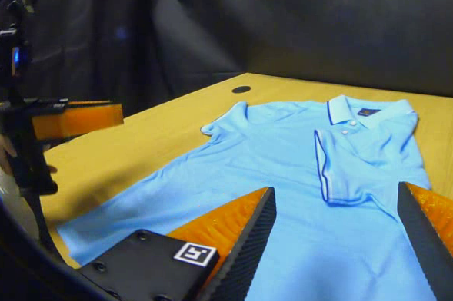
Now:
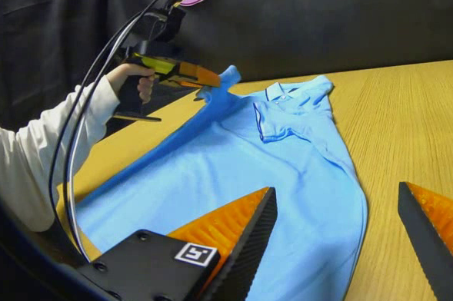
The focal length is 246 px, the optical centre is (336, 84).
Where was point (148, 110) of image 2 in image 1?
[183, 89]
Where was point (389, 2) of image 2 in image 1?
out of view
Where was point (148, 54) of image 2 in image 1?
moved
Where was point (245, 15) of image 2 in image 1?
[314, 2]
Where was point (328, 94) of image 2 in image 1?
[415, 131]
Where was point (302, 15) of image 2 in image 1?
[389, 16]
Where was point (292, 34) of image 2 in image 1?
[371, 38]
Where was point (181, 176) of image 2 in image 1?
hidden
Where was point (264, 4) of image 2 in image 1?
out of view
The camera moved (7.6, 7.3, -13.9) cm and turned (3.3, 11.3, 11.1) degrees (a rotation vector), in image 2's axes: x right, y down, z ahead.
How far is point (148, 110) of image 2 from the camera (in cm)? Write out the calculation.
Match in image 1: (183, 89)
Lens distortion: too large to triangulate
Estimated depth ≈ 84.4 cm
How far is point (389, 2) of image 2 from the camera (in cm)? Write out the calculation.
Match in image 1: out of view, so can't triangulate
Estimated depth ≈ 60.2 cm
